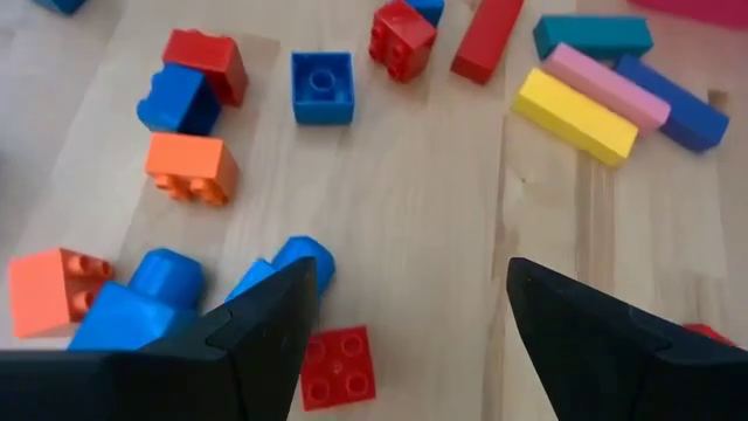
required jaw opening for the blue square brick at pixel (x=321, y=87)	3.2 centimetres
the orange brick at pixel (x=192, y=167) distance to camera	16.8 centimetres
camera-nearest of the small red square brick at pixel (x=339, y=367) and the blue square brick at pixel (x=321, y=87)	the small red square brick
